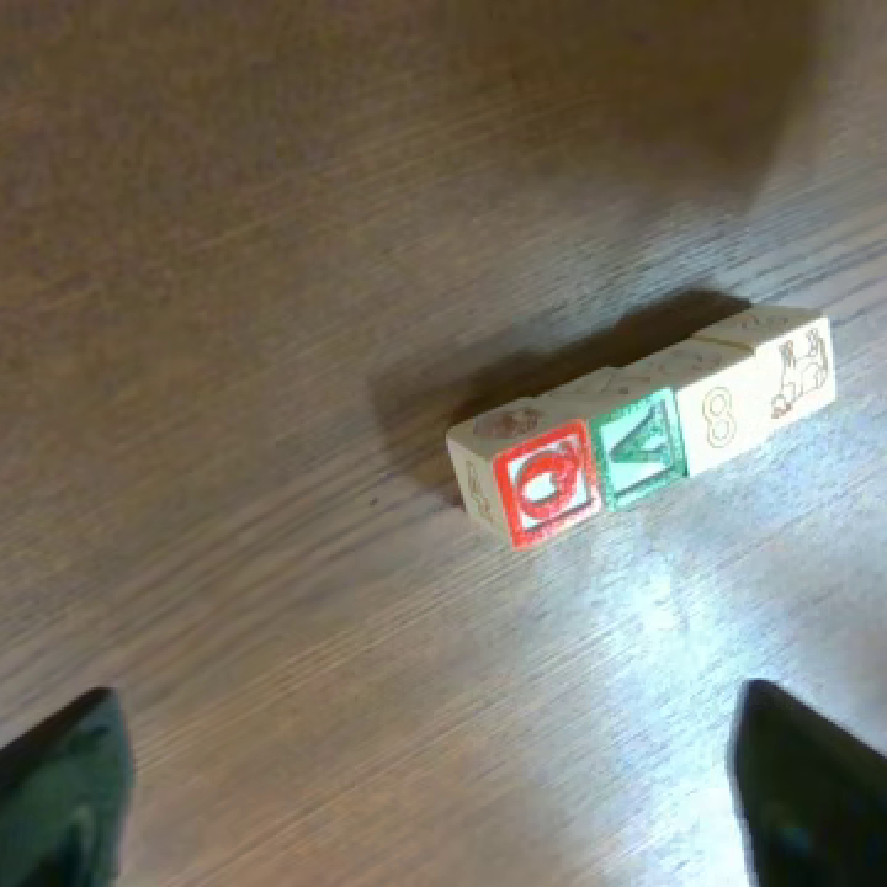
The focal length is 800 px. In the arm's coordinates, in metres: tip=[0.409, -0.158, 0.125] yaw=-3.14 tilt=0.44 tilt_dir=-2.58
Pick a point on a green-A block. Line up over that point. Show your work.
Green-A block: at (639, 444)
Going straight down, the gripper lands at: (249, 461)
Error right in the image: about 0.106 m
Error up in the image: about 0.003 m
Image right, in the arm's axes = (cos(yaw), sin(yaw)) = (cos(-3.14), sin(-3.14)) = (-1.000, -0.002)
Image up, in the arm's axes = (-sin(yaw), cos(yaw)) = (0.002, -1.000)
Move = error right * image right + error up * image up = 0.106 * (-1.000, -0.002) + 0.003 * (0.002, -1.000) = (-0.106, -0.003) m
Target = tip + move = (0.409, -0.158) + (-0.106, -0.003) = (0.303, -0.161) m
Length of the move = sqrt((-0.106)^2 + (-0.003)^2) = 0.106 m
Already lined up (within 0.02 m)? 0.106 >= 0.02, so no
